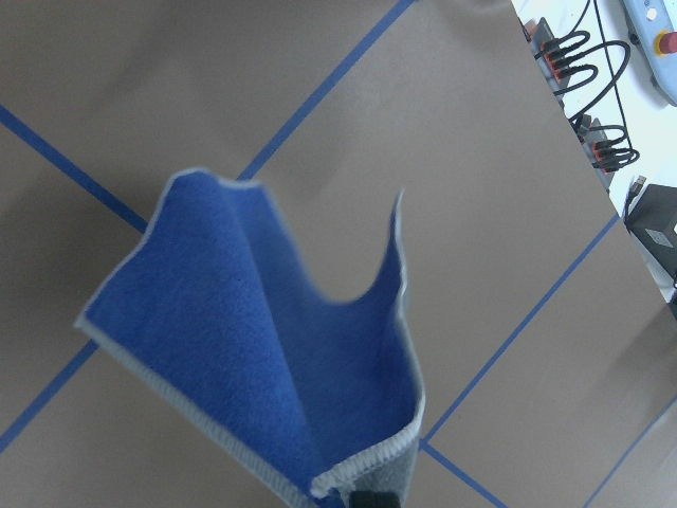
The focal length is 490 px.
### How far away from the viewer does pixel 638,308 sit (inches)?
I'd estimate 28.9 in.

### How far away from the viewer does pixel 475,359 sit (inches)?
I'd estimate 24.5 in.

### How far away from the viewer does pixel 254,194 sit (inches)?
I'd estimate 17.4 in.

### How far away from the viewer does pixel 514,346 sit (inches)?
I'd estimate 25.4 in.

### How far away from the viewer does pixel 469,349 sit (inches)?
I'd estimate 24.2 in.

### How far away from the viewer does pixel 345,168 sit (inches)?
I'd estimate 18.8 in.

